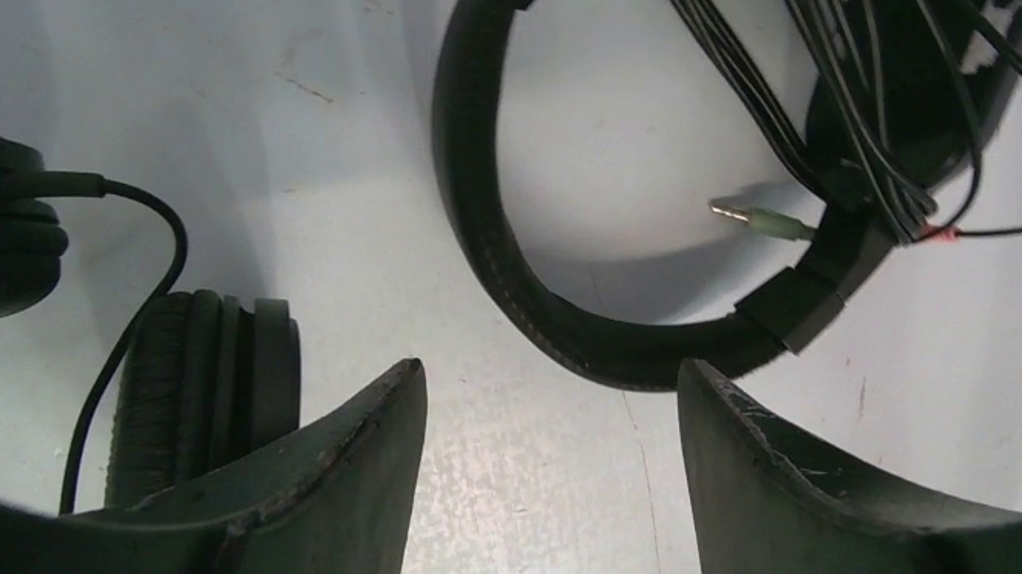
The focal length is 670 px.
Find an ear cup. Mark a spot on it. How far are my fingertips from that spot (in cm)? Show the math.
Where the fingertips would meet: at (552, 373), depth ~ 14.9 cm
Ear cup: at (170, 371), depth ~ 12.8 cm
Forward = object depth - fingertip depth = 12.8 - 14.9 = -2.1 cm
Right of the fingertips ~ -7.4 cm
Down from the fingertips ~ -0.3 cm
Distance = sqrt(forward**2 + right**2 + down**2) = sqrt((-2.1)**2 + (-7.4)**2 + (-0.3)**2) = 7.7 cm
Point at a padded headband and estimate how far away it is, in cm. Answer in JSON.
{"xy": [619, 354], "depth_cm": 20.0}
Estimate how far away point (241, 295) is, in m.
0.180
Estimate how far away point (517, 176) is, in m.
0.203
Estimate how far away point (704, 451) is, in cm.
12.1
